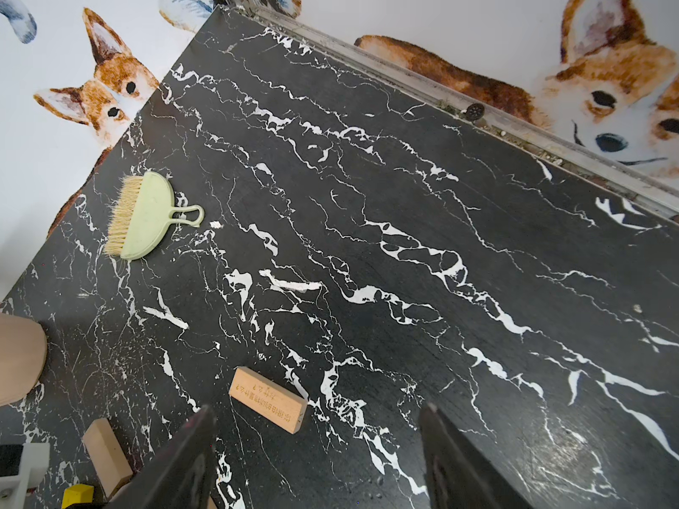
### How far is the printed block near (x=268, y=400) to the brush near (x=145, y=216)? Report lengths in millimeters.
287 mm

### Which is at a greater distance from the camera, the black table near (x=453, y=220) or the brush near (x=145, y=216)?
the brush

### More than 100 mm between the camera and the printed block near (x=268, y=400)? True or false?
true

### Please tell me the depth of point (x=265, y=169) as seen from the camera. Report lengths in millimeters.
338 mm

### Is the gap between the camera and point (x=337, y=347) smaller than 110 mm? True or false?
false

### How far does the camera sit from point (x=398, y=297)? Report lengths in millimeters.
258 mm

